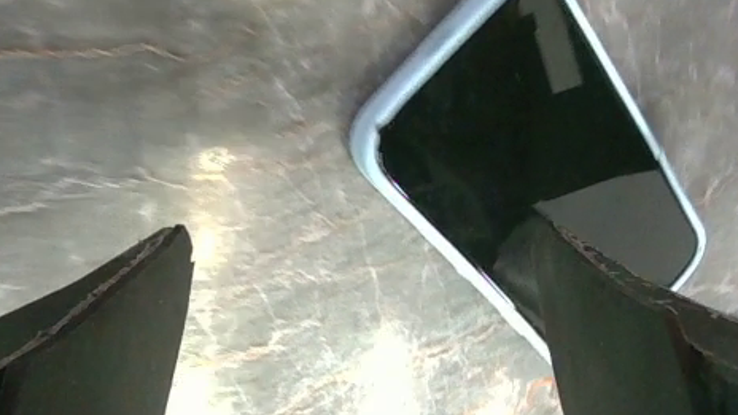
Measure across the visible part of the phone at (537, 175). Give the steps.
Real size ≈ 7.5 cm
Endpoints: (450, 261), (626, 88)
Size in the image = √((626 - 450)² + (261 - 88)²) = 247 px
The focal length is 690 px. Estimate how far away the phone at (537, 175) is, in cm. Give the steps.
Distance from the camera = focal length · real size / size in the image = 690 · 7.5 / 247 = 21.0 cm
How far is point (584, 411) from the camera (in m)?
0.12
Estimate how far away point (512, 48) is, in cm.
18.6
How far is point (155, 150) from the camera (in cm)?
16.4
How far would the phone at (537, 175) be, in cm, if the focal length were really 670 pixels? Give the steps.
Distance from the camera = focal length · real size / size in the image = 670 · 7.5 / 247 = 20.3 cm
